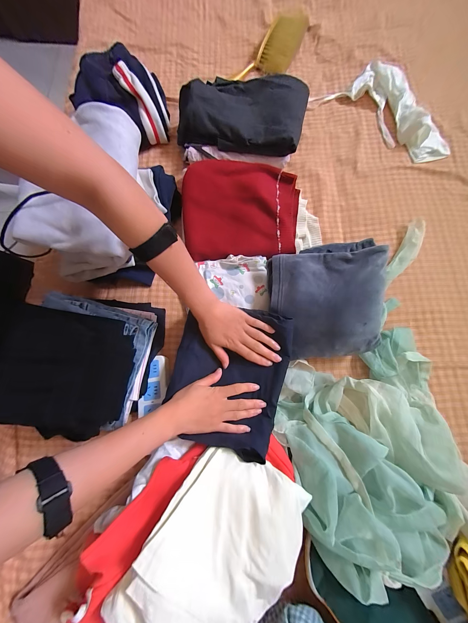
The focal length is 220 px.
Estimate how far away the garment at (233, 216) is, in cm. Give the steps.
Edges: (182, 210), (298, 210)
Physical size ≈ 25.8 cm
Apparent size = 298 − 182 = 116 px
Distance = focal length × physical size ÷ apparent size = 220 × 25.8 ÷ 116 = 48.9 cm
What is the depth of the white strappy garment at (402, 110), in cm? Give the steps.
Edges: (327, 94), (447, 157)
Physical size ≈ 35.6 cm
Apparent size = √((447 − 327)² + (157 − 94)²) = 136 px
Distance = focal length × physical size ÷ apparent size = 220 × 35.6 ÷ 136 = 57.6 cm
